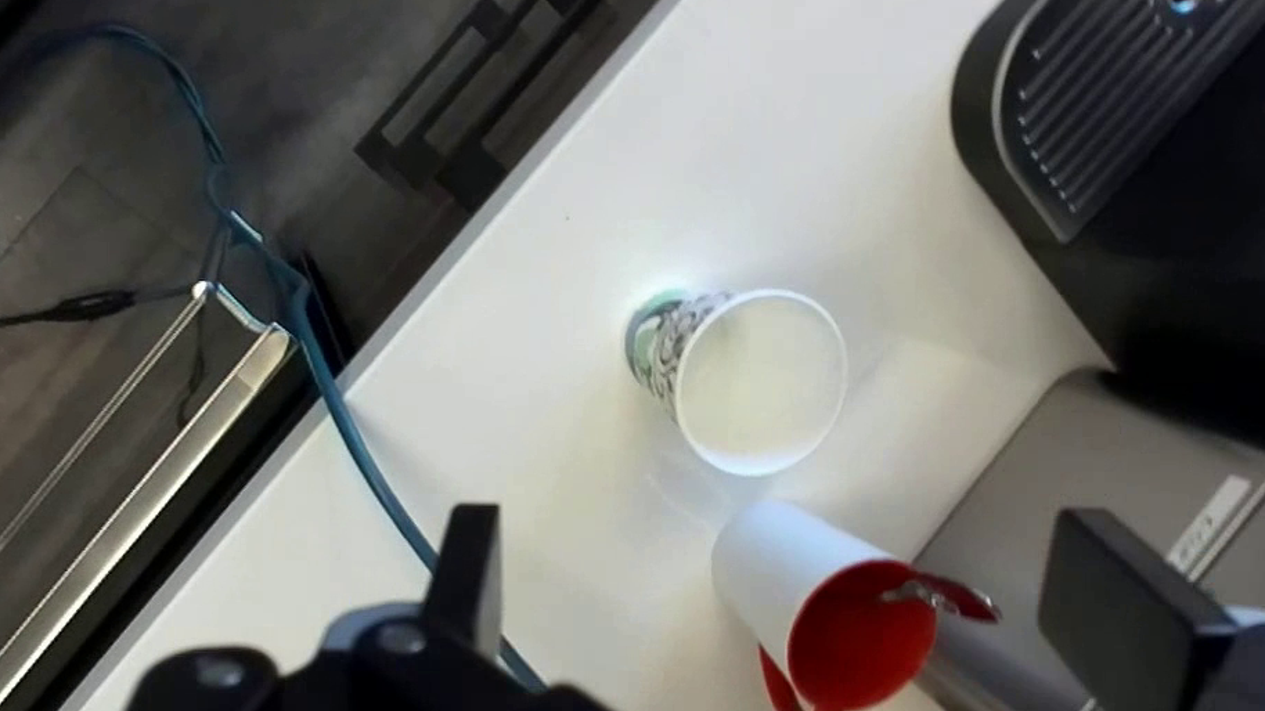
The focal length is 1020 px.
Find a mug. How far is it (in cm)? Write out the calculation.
Location: (833, 602)
Endpoints: (770, 501), (903, 685)
Apparent span = √((903 - 770)² + (685 - 501)²) = 227 px
Real span ≈ 12.6 cm
Distance = focal length × real span / apparent span = 1020 × 12.6 / 227 = 56.6 cm
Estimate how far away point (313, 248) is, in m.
1.293
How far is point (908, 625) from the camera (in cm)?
54.8
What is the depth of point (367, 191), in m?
1.291
